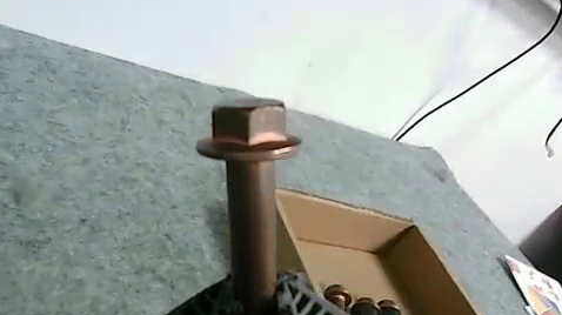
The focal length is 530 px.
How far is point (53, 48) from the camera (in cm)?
41.3
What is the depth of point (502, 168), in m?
0.924
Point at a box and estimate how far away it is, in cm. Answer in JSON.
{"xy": [362, 249], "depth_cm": 44.1}
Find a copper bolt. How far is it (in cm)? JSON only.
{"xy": [251, 140], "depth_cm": 10.4}
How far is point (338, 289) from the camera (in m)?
0.352
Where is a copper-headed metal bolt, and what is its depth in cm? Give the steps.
Pixel: (339, 293)
Endpoints: (327, 288), (351, 303)
Apparent span = sqrt((351 - 327)^2 + (303 - 288)^2) = 28 px
Real span ≈ 1.9 cm
Distance from the camera = focal length * real span / apparent span = 530 * 1.9 / 28 = 36.0 cm
